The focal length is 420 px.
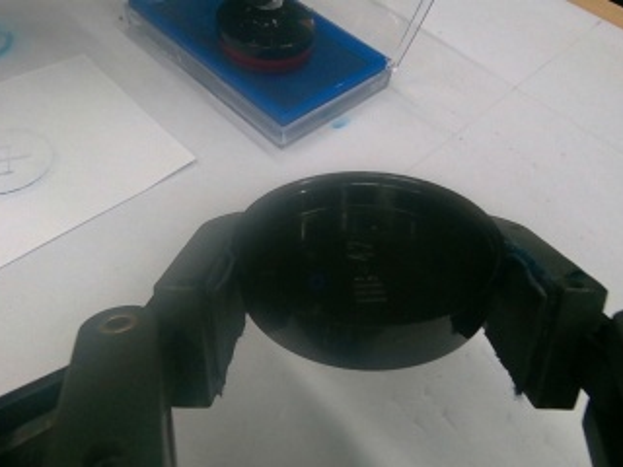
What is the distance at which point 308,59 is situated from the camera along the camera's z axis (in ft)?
0.765

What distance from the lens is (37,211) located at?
17.8 cm

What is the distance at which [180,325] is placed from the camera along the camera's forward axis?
7.0 cm

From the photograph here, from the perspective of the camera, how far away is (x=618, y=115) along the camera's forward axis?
26.1cm

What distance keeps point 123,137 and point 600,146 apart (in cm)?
26.2

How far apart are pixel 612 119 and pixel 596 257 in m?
0.118

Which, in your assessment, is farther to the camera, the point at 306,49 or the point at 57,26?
the point at 57,26

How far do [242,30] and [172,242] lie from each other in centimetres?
11.5

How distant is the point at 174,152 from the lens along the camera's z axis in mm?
204

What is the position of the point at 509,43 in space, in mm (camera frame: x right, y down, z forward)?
(141, -135, 295)

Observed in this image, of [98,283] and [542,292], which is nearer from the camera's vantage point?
[542,292]

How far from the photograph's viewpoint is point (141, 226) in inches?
7.02

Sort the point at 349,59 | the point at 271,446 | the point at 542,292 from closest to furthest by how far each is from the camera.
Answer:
the point at 542,292 < the point at 271,446 < the point at 349,59

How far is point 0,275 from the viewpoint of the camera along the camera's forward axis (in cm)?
16.0

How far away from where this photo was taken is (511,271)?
81 mm

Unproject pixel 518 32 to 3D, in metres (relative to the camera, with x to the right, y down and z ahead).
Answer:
(0.153, -0.149, 0.306)

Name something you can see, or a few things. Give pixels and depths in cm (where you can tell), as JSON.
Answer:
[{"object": "paper", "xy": [76, 195], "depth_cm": 18.4}, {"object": "black round cap", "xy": [365, 263]}]

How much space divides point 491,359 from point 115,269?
14.9cm
